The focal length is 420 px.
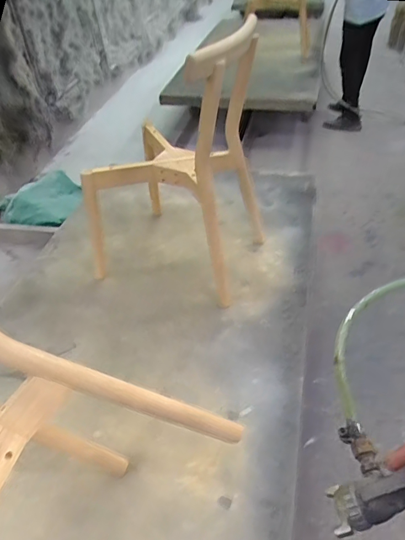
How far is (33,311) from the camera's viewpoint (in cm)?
140.8

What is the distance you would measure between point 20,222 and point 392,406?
6.482 feet

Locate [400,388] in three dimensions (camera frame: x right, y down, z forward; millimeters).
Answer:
(718, 431, 1537)

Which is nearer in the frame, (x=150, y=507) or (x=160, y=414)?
(x=160, y=414)

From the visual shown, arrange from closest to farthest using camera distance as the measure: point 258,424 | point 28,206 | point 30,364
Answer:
point 30,364
point 258,424
point 28,206

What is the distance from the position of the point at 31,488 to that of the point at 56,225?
153.3 cm

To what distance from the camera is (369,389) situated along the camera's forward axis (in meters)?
1.537

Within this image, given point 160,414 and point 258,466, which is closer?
point 160,414

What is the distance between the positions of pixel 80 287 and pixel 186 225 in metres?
0.559

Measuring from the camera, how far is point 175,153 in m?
1.362

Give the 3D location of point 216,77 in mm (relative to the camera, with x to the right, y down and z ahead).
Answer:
(35, -482, 1062)

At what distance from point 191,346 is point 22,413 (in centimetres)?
70.5

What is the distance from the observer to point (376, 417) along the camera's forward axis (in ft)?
4.899

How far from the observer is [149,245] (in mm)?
1582

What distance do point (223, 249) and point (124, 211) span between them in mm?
457

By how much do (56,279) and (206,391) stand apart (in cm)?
67.6

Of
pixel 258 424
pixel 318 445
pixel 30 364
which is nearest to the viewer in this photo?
pixel 30 364

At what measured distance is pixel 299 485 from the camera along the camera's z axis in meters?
1.329

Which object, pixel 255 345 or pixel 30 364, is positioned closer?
pixel 30 364

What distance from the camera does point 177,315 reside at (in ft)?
4.365

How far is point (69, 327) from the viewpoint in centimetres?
141.6

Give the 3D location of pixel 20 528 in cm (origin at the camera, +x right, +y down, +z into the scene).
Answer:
(-40.5, 57.5, 94.5)

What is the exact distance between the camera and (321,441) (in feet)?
4.756
